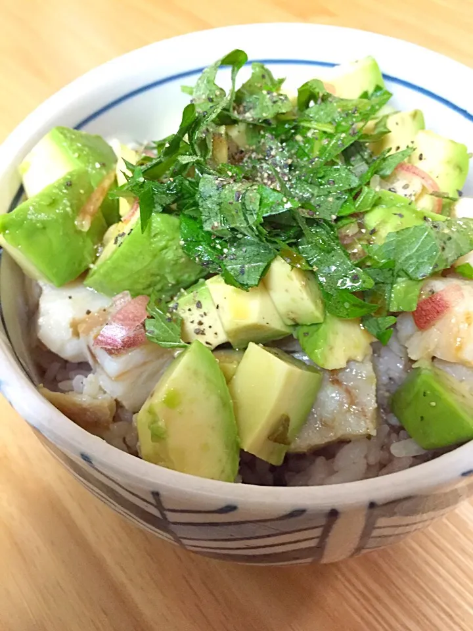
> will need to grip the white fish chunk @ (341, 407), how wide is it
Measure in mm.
Approx. 27 mm.
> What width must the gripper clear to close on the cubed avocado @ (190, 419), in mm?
Approx. 23 mm.
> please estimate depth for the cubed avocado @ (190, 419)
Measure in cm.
Approx. 20.3 cm.
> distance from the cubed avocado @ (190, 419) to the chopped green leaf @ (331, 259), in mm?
Approx. 54 mm.
